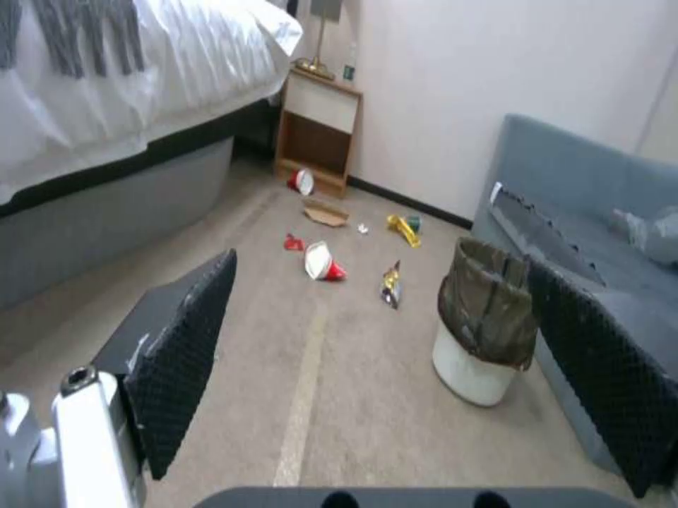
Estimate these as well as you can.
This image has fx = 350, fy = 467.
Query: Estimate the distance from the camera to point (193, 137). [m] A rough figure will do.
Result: Approximately 1.08 m.
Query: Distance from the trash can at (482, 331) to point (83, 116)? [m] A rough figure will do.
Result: Approximately 0.86 m.
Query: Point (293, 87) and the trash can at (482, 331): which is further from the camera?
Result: Point (293, 87).
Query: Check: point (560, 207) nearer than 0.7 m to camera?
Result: No.
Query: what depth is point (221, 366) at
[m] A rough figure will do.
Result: Approximately 0.73 m.
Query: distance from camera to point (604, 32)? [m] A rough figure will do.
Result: Approximately 1.79 m.
